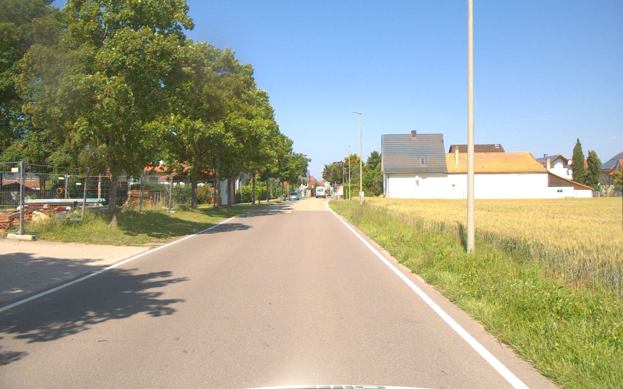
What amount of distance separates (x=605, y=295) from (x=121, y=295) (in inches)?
259

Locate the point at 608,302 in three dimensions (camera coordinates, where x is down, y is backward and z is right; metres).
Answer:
(1.25, -6.18, 3.44)

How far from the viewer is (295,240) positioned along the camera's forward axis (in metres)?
16.2

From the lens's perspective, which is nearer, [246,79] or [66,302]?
[66,302]

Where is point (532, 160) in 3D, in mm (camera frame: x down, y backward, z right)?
(-4451, -78873, 32538)

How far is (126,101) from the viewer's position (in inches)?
702

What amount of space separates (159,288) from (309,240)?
8.20 metres

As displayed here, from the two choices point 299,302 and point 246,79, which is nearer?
point 299,302

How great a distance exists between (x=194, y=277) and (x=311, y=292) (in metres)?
2.55

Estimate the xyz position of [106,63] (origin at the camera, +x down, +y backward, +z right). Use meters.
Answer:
(-3.69, -15.80, -6.33)

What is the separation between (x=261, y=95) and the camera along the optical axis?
45.4m

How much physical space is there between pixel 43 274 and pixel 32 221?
6883 millimetres

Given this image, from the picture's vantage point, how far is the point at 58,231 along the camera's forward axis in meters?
15.2

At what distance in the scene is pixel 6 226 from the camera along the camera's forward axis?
15.7 metres

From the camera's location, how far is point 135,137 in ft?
57.1

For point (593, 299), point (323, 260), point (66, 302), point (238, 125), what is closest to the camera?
point (593, 299)

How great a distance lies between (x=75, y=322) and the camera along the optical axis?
6185mm

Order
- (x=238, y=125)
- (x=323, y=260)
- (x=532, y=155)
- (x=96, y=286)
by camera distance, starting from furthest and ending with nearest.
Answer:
(x=532, y=155), (x=238, y=125), (x=323, y=260), (x=96, y=286)

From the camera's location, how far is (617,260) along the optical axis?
751 cm

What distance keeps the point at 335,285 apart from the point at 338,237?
8.88 m

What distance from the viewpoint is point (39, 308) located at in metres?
6.85

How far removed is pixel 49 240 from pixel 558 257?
12.5 meters
